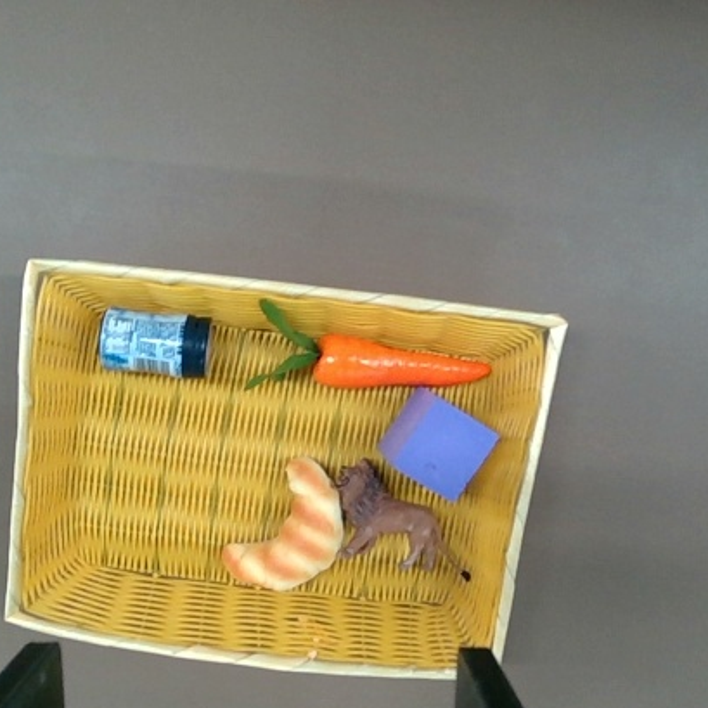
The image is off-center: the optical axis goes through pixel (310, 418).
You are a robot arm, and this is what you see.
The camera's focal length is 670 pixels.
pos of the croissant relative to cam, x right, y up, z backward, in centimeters (-2.3, -11.6, -53.6)
